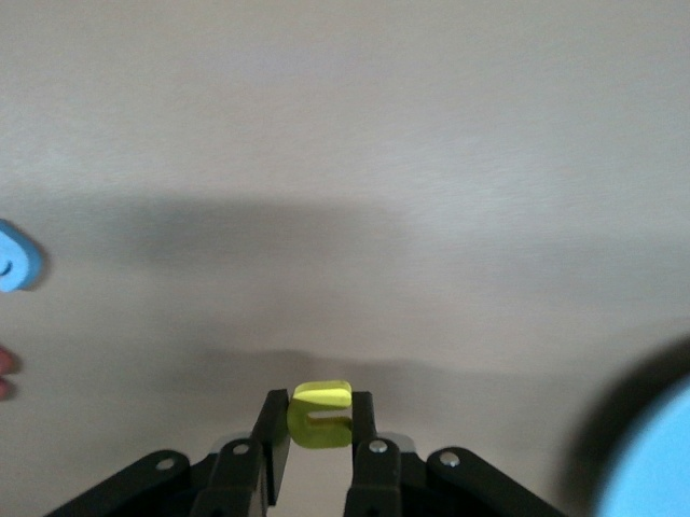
[request] Give me the range from the camera to the surface at x=481, y=441. Report lengths in mm.
[reply] 201 mm.
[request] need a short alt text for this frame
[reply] A black robot gripper holds a small yellow piece above a plain pale surface.
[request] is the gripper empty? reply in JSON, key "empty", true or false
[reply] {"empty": false}
[request] Tell me whether the surface at x=280, y=137 is closer to the camera than the yellow letter at x=305, y=431. (Y/N)
[reply] N.
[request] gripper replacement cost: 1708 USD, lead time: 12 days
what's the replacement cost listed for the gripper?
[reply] 1708 USD
[request] How far is the surface at x=21, y=395 from me, looking through this camera, in mm?
[reply] 200 mm.
[request] The surface at x=264, y=215 is how far from the camera, in mm?
[reply] 190 mm.
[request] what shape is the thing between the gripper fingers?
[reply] It's a chunky S-like shape with rounded corners.
